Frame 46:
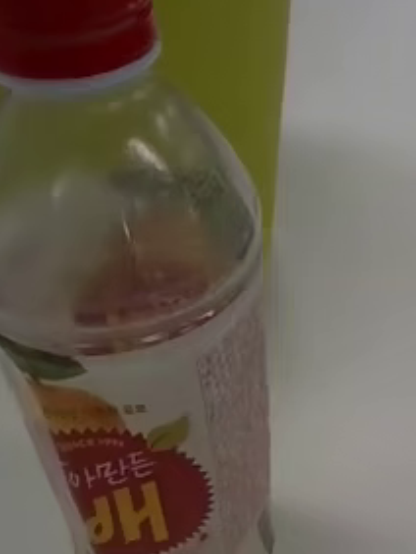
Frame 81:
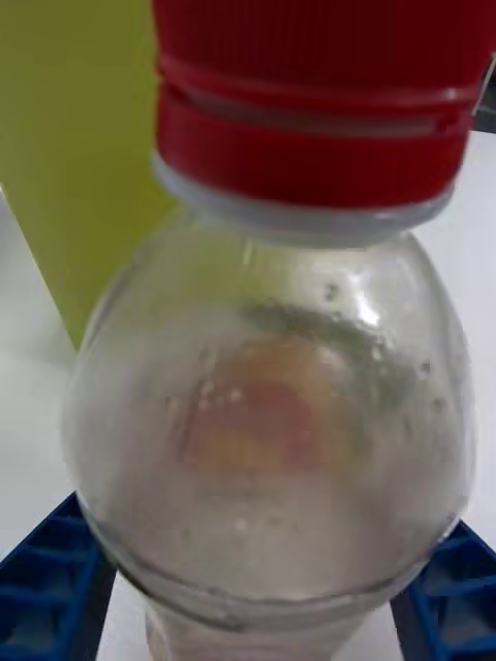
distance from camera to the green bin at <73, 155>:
153 mm
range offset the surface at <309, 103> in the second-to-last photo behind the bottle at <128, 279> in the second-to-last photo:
347 mm
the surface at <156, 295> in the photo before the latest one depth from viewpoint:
154 mm
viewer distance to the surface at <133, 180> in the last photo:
156 mm
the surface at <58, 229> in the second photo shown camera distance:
186 mm
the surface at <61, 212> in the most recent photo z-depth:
176 mm
